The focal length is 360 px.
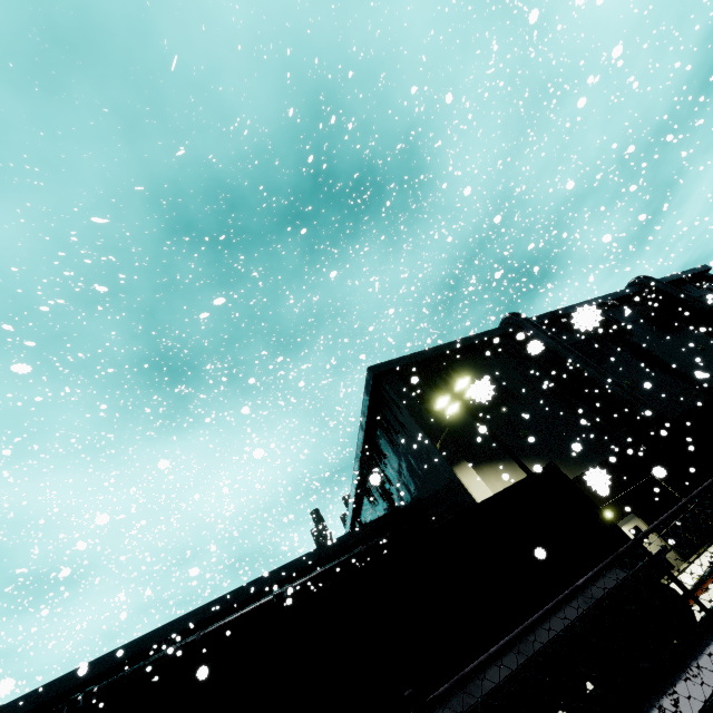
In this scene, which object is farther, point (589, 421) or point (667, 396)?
point (667, 396)

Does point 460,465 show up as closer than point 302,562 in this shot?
Yes

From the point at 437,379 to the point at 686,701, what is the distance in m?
18.1

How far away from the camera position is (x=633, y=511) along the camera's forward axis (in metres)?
17.3

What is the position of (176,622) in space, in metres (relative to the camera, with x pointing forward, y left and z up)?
(19.92, 10.05, -14.85)

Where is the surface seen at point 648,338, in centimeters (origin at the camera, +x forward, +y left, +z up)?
(2883, -2365, 149)

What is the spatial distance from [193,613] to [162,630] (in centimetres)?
162

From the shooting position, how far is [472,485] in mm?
17188

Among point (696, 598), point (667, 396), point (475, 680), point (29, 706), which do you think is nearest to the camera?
point (696, 598)

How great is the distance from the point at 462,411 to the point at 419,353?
184 inches

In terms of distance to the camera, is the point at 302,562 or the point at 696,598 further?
the point at 302,562

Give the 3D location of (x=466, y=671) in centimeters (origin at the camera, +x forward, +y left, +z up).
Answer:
(211, -65, -186)

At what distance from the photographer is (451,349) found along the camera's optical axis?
24.1 m

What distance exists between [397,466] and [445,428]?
240 inches

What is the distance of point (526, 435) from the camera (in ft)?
66.2

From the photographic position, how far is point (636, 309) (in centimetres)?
3219

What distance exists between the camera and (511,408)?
21.9m

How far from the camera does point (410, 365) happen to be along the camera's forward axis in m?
23.0

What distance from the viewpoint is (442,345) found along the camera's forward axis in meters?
24.3

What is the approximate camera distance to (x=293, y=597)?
20.7 metres

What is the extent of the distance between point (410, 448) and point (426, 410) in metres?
2.88

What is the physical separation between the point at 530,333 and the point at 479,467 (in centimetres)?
1179

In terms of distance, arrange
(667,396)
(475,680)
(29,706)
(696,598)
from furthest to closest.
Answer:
(667,396)
(29,706)
(475,680)
(696,598)
